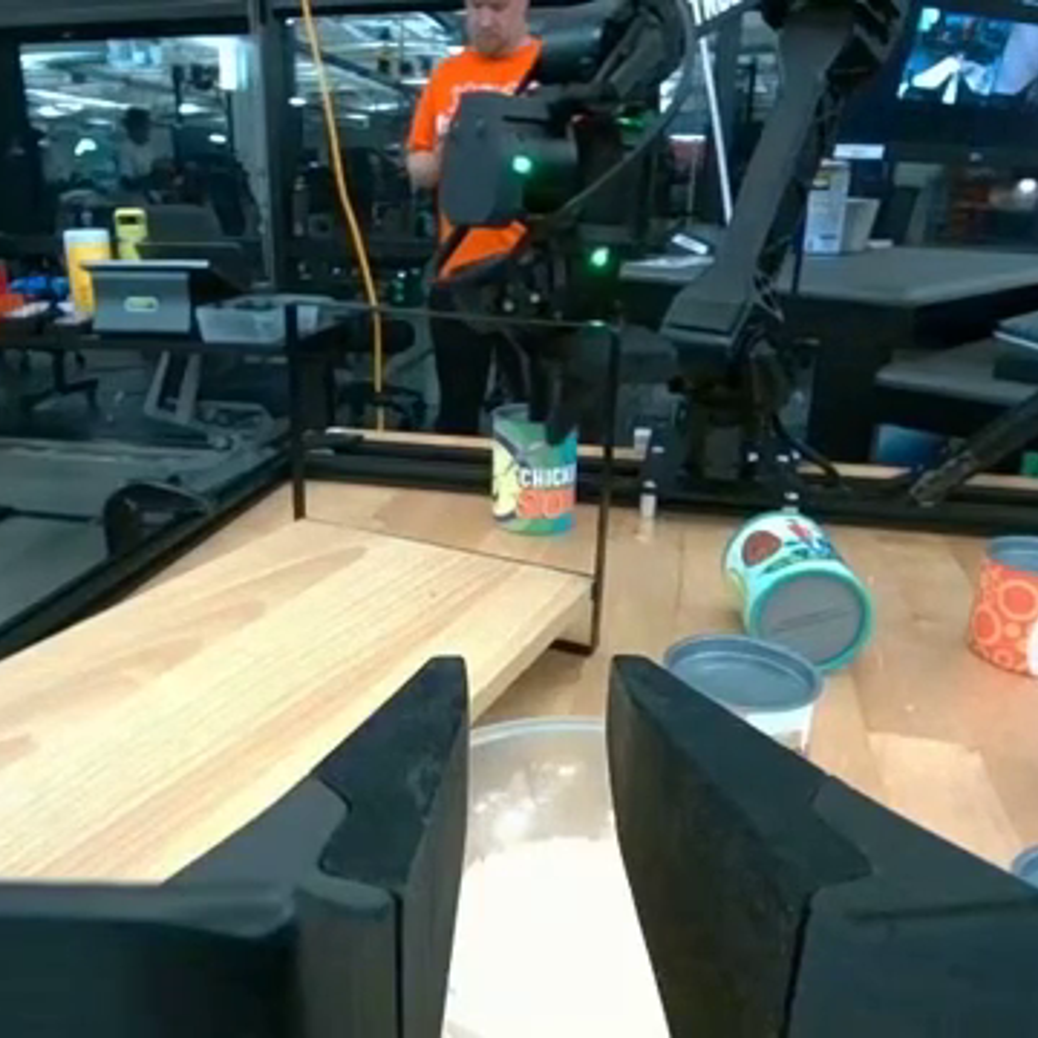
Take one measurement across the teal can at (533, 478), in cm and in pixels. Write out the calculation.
True size ≈ 8.3 cm
Edges: (532, 534), (536, 422)
Apparent size = √((536 - 532)² + (534 - 422)²) = 112 px
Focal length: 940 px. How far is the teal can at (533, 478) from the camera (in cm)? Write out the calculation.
Distance = focal length × true size / apparent size = 940 × 8.3 / 112 = 69.7 cm
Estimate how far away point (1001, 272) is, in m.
1.13
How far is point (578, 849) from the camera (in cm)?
34.6
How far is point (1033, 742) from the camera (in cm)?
43.3
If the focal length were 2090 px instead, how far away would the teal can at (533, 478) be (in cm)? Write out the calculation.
Distance = focal length × true size / apparent size = 2090 × 8.3 / 112 = 154.9 cm
